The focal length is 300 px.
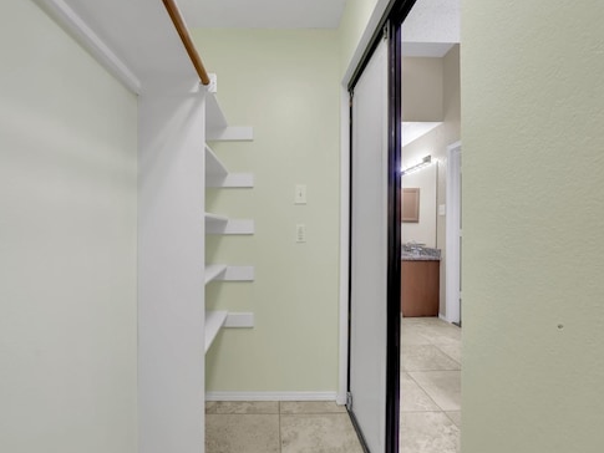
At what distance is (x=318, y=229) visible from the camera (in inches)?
83.2

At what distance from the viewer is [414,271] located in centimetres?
338

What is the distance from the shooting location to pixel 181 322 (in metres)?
1.32

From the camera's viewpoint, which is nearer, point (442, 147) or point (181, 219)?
point (181, 219)

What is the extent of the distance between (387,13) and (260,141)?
103cm

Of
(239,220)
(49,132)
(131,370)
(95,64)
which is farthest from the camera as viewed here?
(239,220)

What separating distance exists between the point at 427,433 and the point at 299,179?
1.67m

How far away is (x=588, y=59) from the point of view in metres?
0.44

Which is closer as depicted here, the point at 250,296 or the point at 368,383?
the point at 368,383

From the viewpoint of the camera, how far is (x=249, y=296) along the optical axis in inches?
81.6

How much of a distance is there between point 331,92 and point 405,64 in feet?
3.07

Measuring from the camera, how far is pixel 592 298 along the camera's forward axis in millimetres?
429

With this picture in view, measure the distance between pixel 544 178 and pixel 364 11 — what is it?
1.43m

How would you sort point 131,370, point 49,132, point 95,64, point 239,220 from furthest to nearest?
point 239,220
point 131,370
point 95,64
point 49,132

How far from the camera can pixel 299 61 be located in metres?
2.12

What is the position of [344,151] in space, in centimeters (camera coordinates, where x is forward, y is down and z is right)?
(208, -50, 27)

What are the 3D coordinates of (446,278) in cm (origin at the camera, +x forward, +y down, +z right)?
(316, 52, 141)

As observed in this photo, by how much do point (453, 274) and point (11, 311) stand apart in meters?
3.25

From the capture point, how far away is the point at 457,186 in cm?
303

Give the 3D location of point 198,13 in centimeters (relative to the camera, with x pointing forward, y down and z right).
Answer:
(195, -139, -68)

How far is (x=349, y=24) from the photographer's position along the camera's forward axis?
6.12 feet

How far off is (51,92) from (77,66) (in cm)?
17
